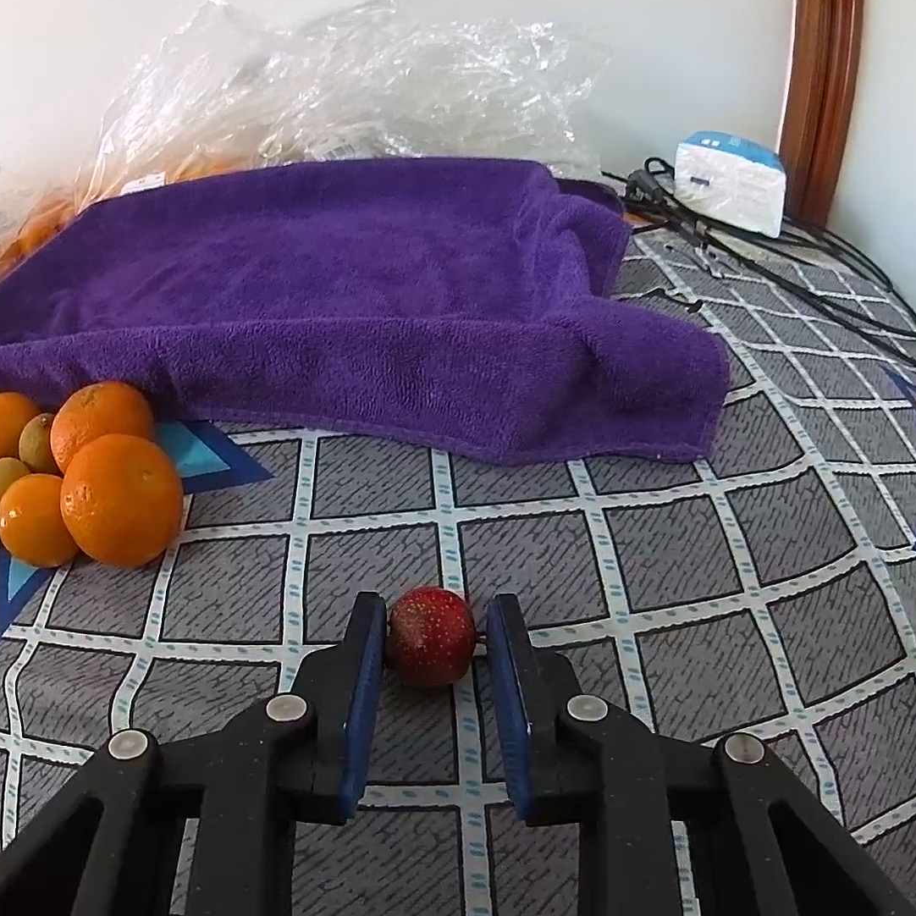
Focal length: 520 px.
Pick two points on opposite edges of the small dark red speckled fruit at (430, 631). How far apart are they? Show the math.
Real span: about 2.4 cm
Edge pixels: (417, 688), (441, 587)
Span in the image = sqrt((441 - 417)^2 + (688 - 587)^2) = 104 px
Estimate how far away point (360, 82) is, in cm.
32.5
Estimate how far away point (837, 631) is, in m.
0.110
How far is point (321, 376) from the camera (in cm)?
16.3
